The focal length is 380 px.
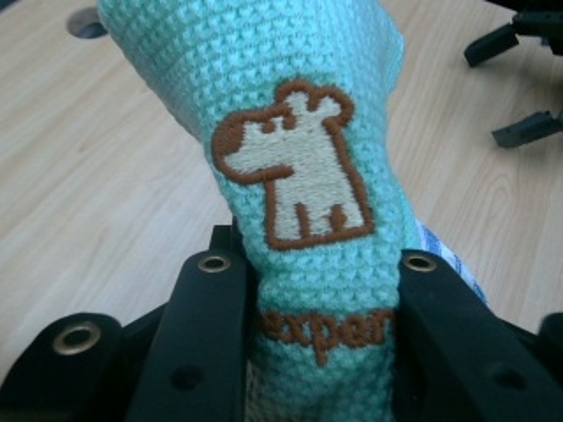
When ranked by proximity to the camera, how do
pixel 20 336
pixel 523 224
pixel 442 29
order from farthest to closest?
1. pixel 442 29
2. pixel 523 224
3. pixel 20 336

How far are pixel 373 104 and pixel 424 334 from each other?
1.82 inches

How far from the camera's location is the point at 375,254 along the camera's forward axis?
0.243 ft

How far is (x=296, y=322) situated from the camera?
7.3cm

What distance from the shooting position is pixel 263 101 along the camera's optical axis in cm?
7.4

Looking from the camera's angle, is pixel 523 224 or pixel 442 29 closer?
pixel 523 224

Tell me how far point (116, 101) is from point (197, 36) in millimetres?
266

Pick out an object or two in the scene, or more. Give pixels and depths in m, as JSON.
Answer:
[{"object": "cloth", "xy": [308, 113], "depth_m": 0.074}]

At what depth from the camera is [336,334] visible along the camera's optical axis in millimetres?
72

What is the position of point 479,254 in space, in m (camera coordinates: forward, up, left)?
(0.268, -0.030, -0.136)

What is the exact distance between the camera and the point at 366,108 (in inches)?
3.05

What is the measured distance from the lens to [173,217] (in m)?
0.265

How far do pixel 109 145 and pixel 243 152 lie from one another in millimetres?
249

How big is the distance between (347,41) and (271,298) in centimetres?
5.3

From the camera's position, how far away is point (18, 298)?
232 millimetres

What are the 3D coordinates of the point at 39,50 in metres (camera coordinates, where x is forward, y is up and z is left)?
(0.325, 0.141, 0.213)

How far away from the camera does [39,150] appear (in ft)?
0.920

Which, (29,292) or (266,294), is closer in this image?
(266,294)
